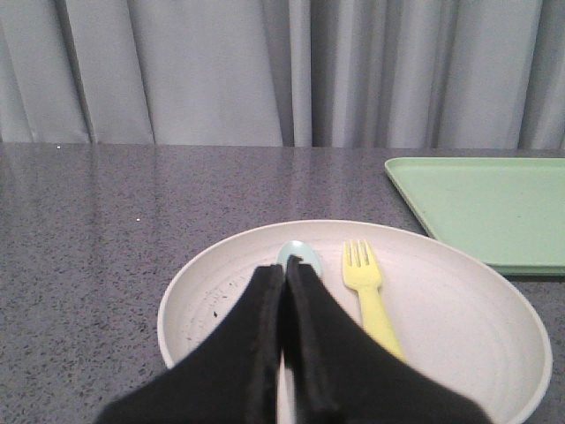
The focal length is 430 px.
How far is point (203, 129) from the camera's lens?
65.3 centimetres

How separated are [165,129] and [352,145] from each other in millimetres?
288

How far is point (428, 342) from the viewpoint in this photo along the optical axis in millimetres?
247

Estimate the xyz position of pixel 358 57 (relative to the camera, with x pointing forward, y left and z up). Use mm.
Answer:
(625, -109, 194)

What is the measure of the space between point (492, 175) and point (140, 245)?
15.96 inches

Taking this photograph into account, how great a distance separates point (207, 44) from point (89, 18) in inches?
6.24

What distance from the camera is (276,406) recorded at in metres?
0.078

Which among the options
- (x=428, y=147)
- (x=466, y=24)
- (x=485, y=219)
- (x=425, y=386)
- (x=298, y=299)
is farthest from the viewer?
(x=428, y=147)

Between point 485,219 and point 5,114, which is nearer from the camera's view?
point 485,219

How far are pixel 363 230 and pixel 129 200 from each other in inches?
9.87

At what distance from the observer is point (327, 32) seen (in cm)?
62.4

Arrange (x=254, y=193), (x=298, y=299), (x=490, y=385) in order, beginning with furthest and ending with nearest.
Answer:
(x=254, y=193) > (x=490, y=385) > (x=298, y=299)

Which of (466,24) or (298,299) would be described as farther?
(466,24)

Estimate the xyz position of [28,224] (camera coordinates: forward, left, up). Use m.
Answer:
(0.391, 0.228, -0.029)

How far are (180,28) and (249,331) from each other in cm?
59.6

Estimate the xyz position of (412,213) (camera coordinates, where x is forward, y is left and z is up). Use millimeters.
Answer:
(422, -126, -20)

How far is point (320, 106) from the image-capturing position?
662 mm

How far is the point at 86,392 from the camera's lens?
21.2 cm

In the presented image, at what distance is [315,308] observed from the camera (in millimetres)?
92

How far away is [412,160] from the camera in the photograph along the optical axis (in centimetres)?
54.9

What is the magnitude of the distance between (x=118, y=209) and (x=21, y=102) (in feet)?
1.128

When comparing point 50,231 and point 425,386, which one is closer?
point 425,386

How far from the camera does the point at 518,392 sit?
197mm
